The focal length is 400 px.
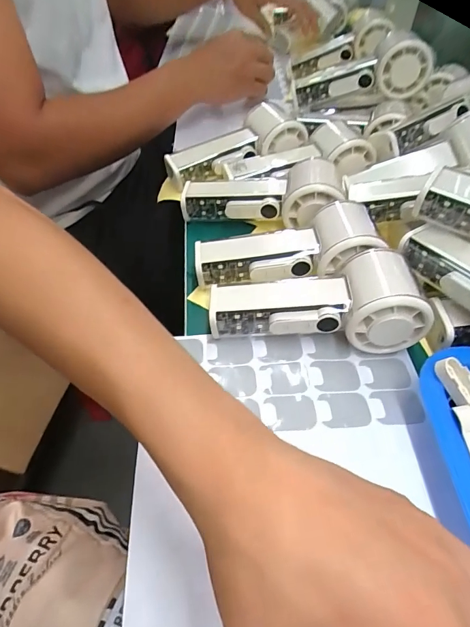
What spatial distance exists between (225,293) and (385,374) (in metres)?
0.13

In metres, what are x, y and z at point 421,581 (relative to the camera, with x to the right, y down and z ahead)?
(0.057, 0.083, 0.123)

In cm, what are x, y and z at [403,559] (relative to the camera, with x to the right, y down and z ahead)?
(5.4, 7.8, 12.7)

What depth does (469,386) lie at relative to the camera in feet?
0.80

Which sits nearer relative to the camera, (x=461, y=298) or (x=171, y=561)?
(x=171, y=561)

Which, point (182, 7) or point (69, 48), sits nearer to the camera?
point (69, 48)

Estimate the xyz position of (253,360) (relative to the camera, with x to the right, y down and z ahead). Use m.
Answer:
(0.013, 0.034, 0.289)

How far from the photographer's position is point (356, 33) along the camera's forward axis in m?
0.55

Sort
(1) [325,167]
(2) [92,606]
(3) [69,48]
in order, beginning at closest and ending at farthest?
(2) [92,606] → (1) [325,167] → (3) [69,48]

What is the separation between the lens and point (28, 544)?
1.024 ft

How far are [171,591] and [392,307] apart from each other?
204 millimetres

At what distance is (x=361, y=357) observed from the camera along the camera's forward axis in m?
0.29

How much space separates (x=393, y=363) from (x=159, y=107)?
0.39 m

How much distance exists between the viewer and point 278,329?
287 mm

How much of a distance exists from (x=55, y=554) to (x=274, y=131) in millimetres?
428

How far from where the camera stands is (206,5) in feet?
2.54

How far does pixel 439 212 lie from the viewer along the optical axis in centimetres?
29.1

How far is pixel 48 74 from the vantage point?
47.9cm

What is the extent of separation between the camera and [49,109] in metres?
0.40

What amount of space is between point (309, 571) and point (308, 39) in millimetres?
841

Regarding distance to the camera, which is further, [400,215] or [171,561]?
[400,215]

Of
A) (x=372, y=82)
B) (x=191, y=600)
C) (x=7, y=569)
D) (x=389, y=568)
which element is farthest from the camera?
(x=372, y=82)

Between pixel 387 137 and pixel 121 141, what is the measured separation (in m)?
0.28
